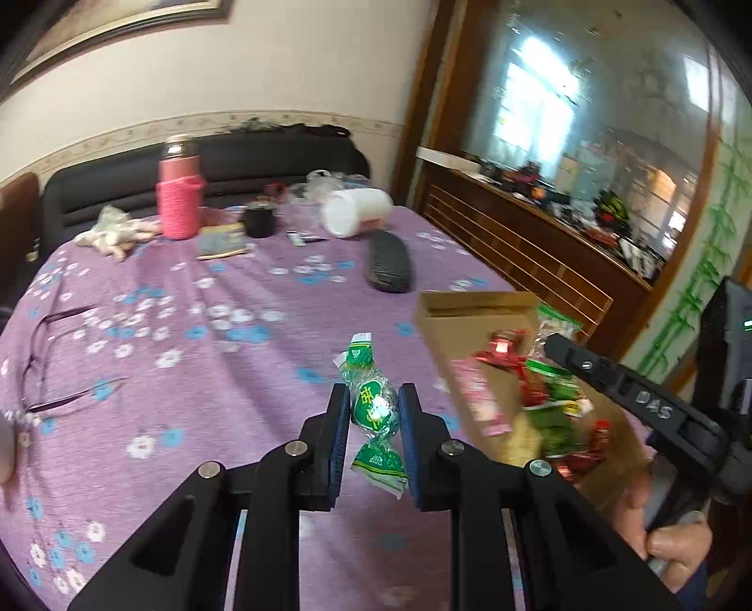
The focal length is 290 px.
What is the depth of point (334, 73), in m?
1.218
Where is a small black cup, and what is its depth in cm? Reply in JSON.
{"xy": [260, 219], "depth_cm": 45.4}
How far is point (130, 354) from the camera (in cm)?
22.3
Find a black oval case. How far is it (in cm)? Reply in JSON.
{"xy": [388, 264], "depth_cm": 39.8}
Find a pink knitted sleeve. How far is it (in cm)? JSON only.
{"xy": [180, 197], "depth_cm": 37.5}
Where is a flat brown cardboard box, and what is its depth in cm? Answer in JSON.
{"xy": [475, 324], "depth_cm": 37.4}
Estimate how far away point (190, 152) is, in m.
0.360
